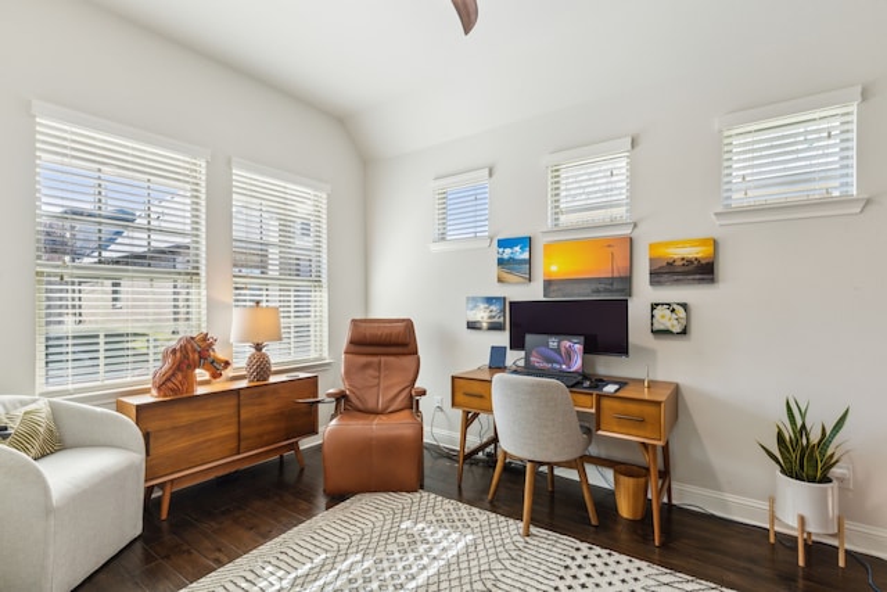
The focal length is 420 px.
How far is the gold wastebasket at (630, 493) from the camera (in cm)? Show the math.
Edge pixels: (630, 465), (630, 520)
Physical size: about 33.0 cm
Apparent size = 520 - 465 = 55 px
Depth = focal length * physical size / apparent size = 420 * 33.0 / 55 = 252.0 cm
